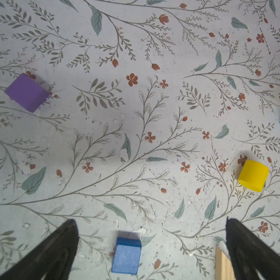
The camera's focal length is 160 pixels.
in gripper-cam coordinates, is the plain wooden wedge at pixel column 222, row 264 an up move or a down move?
down
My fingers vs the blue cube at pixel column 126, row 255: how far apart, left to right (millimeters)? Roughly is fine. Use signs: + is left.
+30
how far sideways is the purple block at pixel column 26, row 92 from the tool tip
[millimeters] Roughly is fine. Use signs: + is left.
+143
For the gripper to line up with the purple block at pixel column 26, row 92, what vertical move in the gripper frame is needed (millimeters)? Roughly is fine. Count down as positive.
-51
